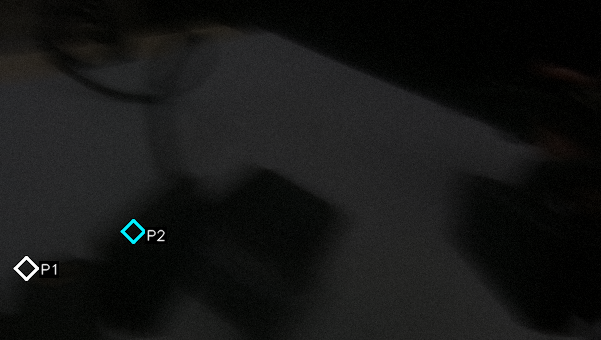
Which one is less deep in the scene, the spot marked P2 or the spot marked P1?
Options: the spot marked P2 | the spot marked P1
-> the spot marked P2
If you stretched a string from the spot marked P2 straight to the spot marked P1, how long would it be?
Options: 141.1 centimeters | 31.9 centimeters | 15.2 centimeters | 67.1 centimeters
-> 15.2 centimeters
